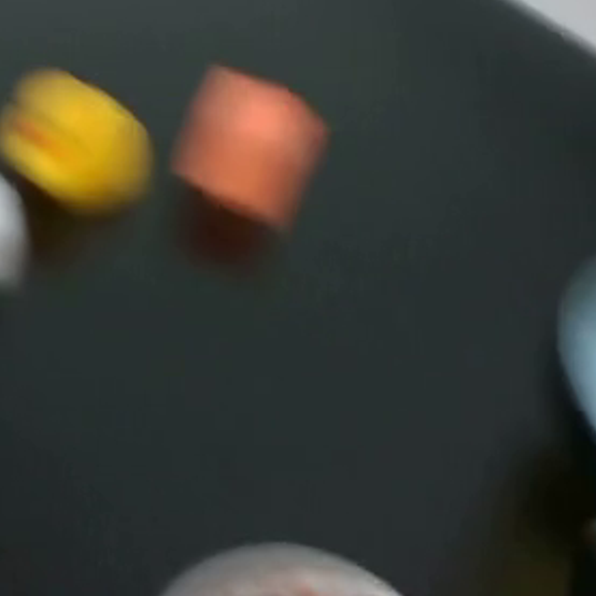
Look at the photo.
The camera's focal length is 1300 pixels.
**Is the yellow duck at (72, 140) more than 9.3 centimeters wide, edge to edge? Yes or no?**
no

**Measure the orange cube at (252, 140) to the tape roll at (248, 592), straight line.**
18.2 centimeters

